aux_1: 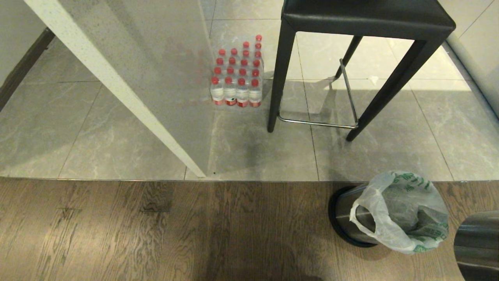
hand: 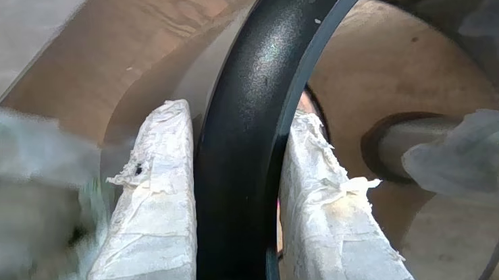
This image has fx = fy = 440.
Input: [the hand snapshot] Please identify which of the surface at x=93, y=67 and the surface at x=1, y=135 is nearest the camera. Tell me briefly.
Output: The surface at x=1, y=135 is closer.
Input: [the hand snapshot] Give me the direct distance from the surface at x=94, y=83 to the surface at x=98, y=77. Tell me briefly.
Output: ~1.3 cm
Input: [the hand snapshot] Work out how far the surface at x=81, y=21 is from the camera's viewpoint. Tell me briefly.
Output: Depth: 75.8 cm.
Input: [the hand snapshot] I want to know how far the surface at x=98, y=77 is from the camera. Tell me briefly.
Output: The depth is 75.4 cm.
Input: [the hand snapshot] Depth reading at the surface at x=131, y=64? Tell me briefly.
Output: I'd say 78.3 cm.
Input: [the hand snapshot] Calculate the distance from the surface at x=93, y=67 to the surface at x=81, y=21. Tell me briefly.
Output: It comes to 8.8 cm.
